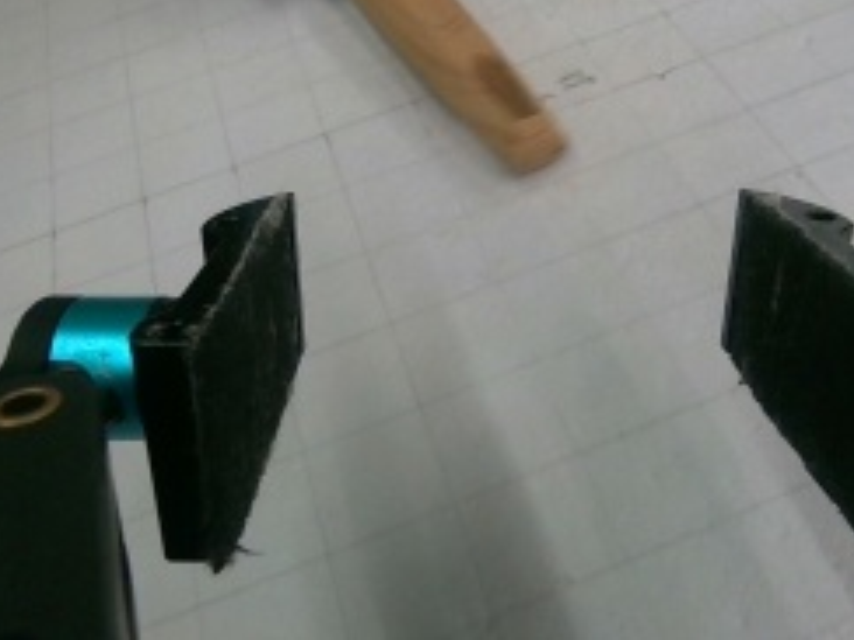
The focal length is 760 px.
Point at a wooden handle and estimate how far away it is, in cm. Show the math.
Pixel: (414, 12)
Opposite edges: (397, 51), (455, 0)
Size in pixels = √((455 - 397)² + (51 - 0)²) = 77 px
Actual size ≈ 1.9 cm
Distance from the camera = focal length · actual size / size in pixels = 760 · 1.9 / 77 = 18.8 cm
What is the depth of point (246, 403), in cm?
8.1
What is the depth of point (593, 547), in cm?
12.8
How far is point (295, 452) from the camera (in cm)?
14.6
